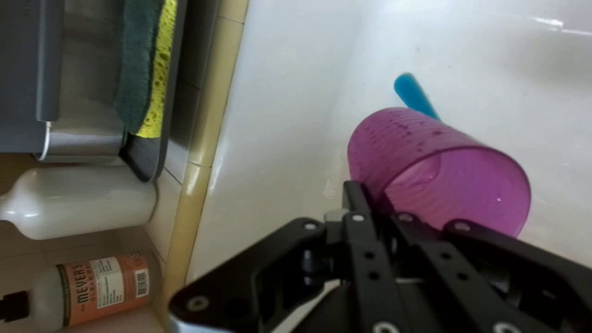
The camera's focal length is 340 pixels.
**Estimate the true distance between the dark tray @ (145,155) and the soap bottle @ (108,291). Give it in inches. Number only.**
6.7

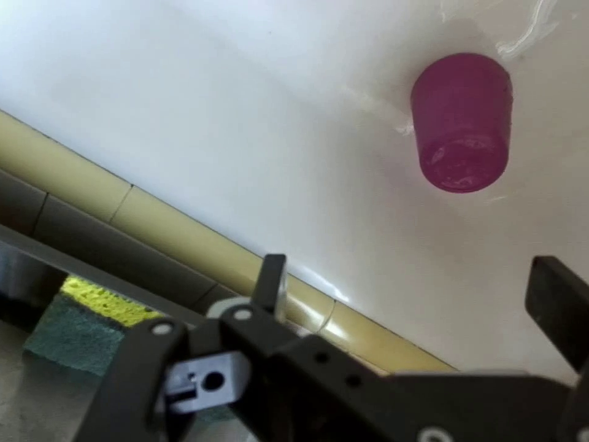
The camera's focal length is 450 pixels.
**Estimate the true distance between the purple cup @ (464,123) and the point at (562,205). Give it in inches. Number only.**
6.4

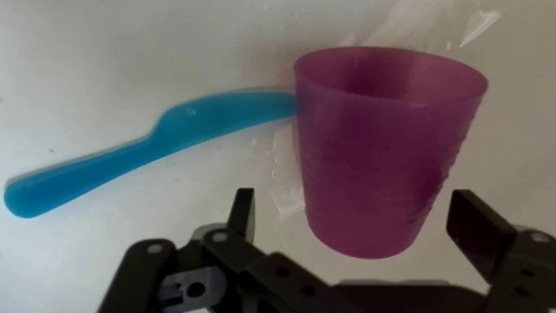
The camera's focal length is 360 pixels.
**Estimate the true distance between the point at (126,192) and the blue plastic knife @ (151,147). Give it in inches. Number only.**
1.4

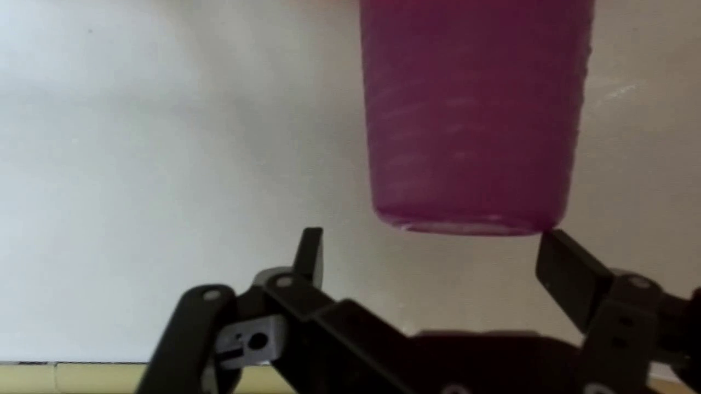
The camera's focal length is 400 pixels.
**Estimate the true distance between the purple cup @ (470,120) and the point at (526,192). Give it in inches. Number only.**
0.9

